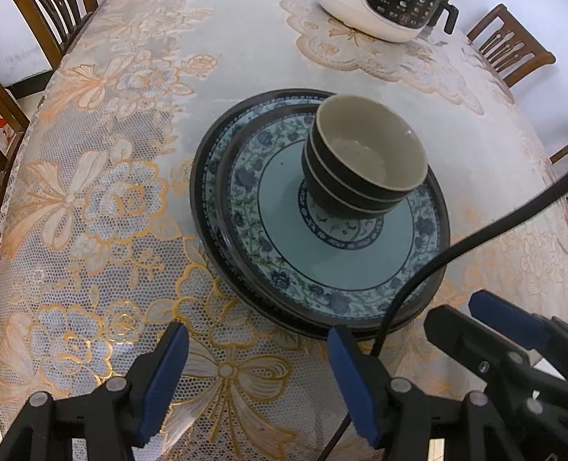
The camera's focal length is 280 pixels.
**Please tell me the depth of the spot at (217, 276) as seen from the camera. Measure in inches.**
6.0

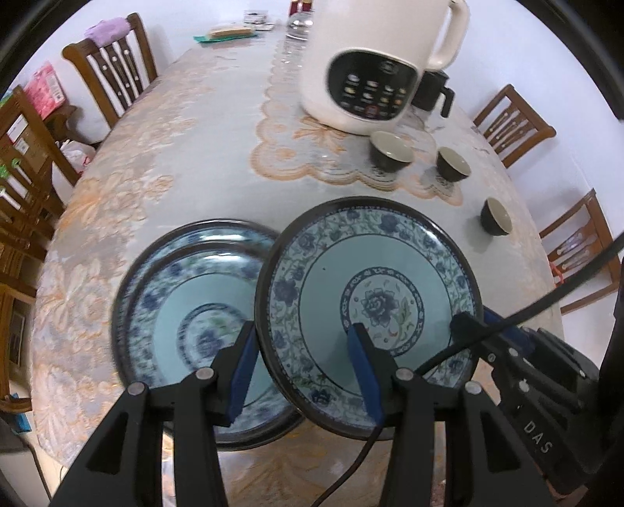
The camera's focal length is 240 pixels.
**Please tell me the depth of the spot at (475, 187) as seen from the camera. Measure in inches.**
12.6

